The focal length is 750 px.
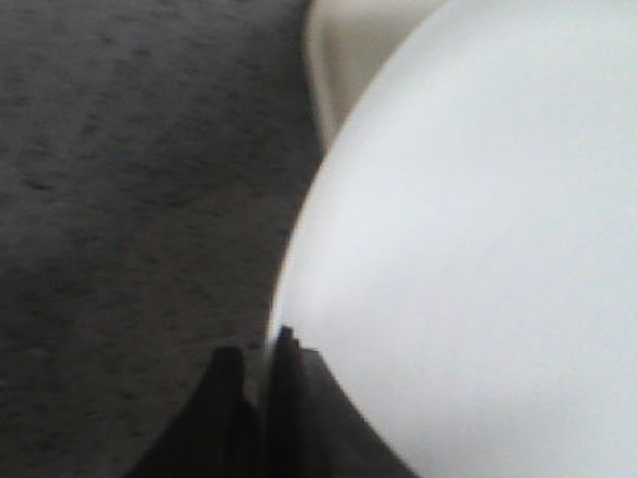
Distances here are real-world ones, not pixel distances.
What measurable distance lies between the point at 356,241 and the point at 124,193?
0.319ft

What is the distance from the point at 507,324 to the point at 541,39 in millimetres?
63

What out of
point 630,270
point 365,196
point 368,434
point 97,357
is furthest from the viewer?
point 97,357

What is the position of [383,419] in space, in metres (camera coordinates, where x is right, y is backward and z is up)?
(0.013, -0.158, -0.037)

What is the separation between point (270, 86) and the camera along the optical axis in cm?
25.0

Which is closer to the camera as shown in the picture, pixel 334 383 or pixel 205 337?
pixel 334 383

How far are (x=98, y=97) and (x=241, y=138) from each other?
46 mm

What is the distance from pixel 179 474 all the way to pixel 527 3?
0.123m

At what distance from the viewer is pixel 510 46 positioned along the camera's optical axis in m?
0.164

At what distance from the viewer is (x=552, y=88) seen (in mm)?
171

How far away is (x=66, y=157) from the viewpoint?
219 mm

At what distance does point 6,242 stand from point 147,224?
0.133ft

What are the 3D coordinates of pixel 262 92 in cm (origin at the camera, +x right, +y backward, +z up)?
(-1.9, -24.8, 4.9)

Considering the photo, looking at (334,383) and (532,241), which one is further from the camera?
(532,241)

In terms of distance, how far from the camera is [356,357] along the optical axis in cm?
15.5

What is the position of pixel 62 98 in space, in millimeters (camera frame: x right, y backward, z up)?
(-77, -221, 42)

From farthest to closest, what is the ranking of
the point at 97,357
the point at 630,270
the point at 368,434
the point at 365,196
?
the point at 97,357
the point at 630,270
the point at 365,196
the point at 368,434

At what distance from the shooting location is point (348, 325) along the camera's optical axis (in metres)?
0.154

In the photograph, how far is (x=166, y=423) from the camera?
218mm

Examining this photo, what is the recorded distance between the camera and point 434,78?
0.515 feet

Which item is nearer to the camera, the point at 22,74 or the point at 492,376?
the point at 492,376

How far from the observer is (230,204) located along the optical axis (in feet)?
0.779
